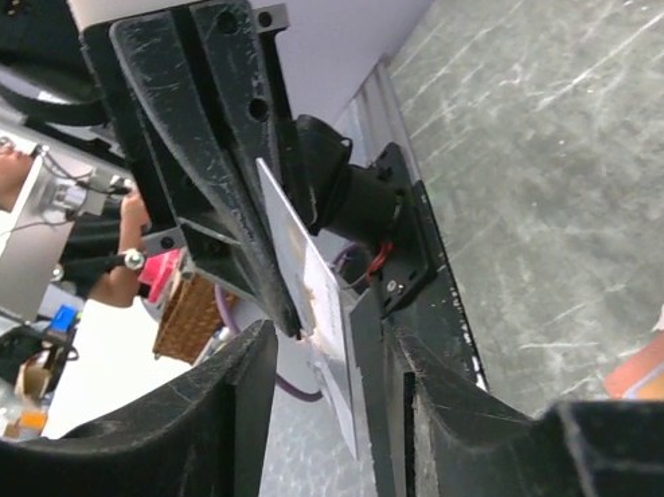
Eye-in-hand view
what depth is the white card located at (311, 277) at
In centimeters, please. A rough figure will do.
13 centimeters

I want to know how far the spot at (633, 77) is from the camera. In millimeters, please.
313 millimeters

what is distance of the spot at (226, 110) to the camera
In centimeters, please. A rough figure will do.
19 centimeters

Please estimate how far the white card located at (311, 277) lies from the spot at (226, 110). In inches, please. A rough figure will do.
3 inches

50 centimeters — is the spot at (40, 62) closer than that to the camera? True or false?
true

